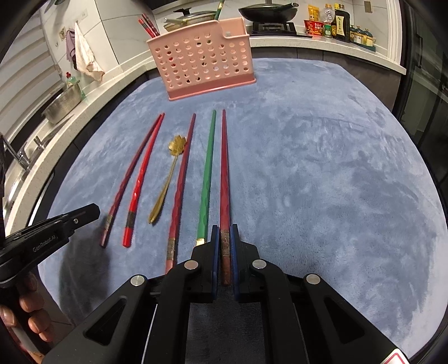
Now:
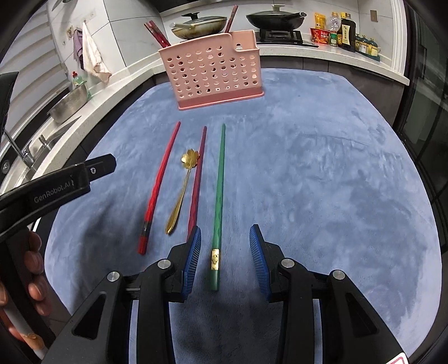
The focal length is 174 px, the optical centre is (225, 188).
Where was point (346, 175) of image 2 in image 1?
[346, 156]
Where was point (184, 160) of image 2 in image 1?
[171, 147]
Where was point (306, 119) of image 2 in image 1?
[300, 102]
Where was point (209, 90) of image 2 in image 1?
[198, 78]
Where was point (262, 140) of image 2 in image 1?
[253, 123]
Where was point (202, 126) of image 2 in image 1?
[191, 114]
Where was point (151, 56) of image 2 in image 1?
[143, 53]
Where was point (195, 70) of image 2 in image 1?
[184, 58]
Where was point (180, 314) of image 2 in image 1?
hidden
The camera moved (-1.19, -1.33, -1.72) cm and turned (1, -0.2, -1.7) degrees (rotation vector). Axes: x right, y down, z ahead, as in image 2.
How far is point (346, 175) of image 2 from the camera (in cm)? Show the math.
In image 1: (346, 156)
Lens distortion: too large to triangulate
Depth by eye ≈ 17.8 cm
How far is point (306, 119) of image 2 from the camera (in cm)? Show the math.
In image 1: (300, 102)
Lens distortion: too large to triangulate
Depth by eye ≈ 25.3 cm
